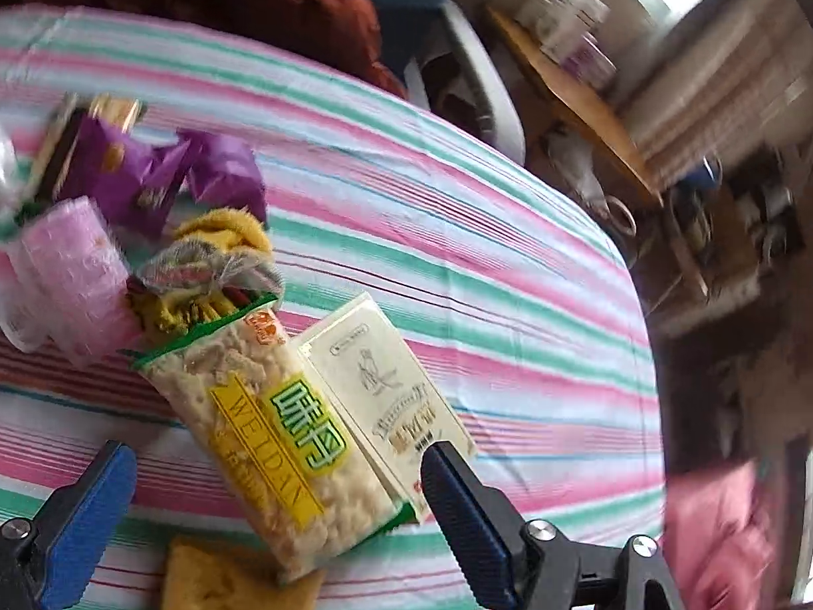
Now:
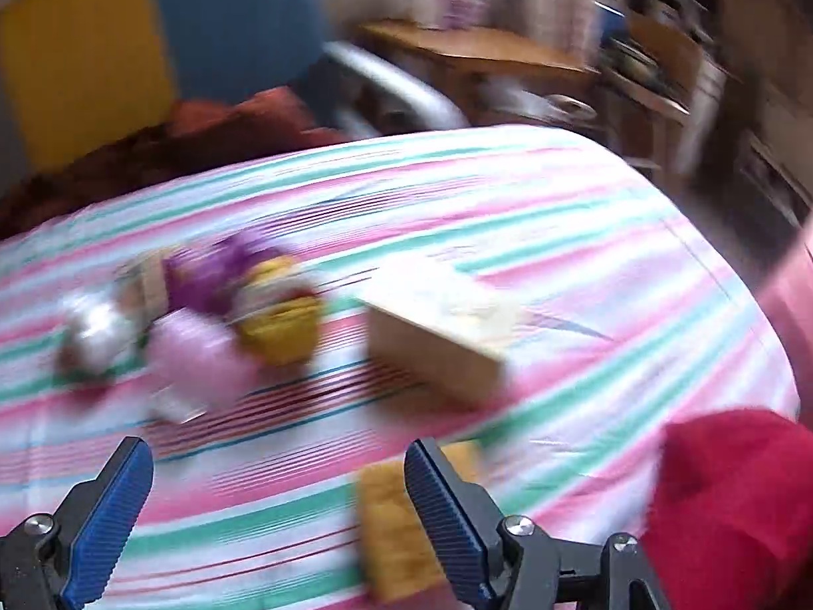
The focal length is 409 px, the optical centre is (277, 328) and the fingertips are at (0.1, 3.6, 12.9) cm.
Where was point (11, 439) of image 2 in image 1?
out of view
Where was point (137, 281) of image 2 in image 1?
[71, 124]
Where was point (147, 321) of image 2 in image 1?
[48, 188]
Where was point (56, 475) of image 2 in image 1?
out of view
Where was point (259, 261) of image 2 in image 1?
[219, 197]
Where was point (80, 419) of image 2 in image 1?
out of view
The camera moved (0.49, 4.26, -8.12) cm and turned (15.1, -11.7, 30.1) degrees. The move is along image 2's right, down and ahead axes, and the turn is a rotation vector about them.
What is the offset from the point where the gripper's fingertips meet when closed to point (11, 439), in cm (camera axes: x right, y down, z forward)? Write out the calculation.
In image 1: out of view, so can't triangulate
Estimated depth ≈ 25.7 cm
Right of the camera ≈ -20.4 cm
Down from the camera ≈ 8.5 cm
Offset = (right, down, depth) - fingertips = (-20.4, 8.5, 25.7) - (0.1, 3.6, 12.9) = (-20.5, 4.9, 12.8) cm
Between the fingers? no
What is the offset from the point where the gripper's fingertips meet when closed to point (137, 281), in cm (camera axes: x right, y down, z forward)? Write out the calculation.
In image 1: (71, 124)
Lens distortion: too large to triangulate
Estimated depth ≈ 32.7 cm
Right of the camera ≈ -11.8 cm
Down from the camera ≈ -4.0 cm
Offset = (right, down, depth) - fingertips = (-11.8, -4.0, 32.7) - (0.1, 3.6, 12.9) = (-11.9, -7.6, 19.8) cm
Between the fingers? no
